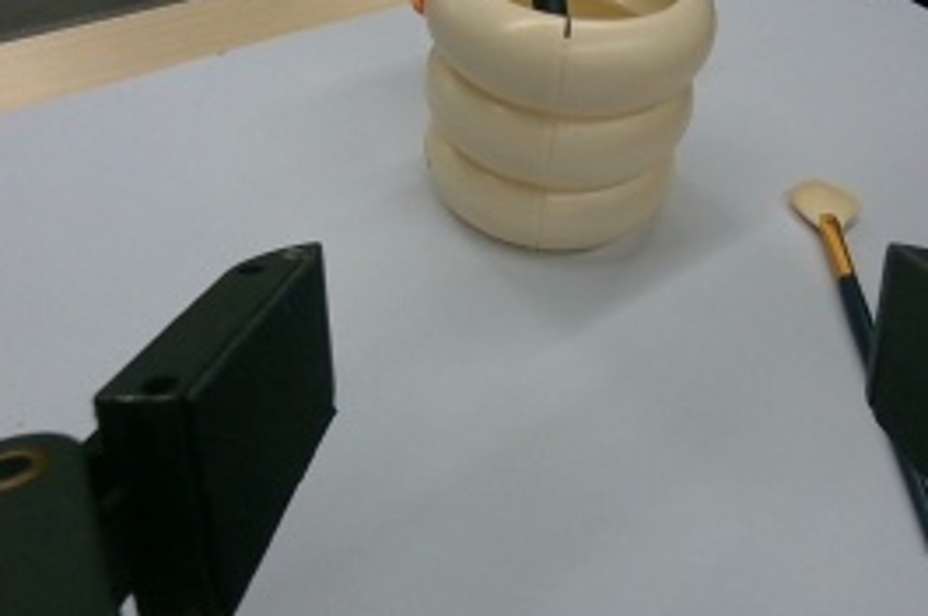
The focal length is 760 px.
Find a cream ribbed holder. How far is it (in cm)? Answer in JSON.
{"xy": [558, 92], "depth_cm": 24.5}
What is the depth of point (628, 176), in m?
0.283
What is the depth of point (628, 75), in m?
0.243
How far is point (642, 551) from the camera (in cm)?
22.1
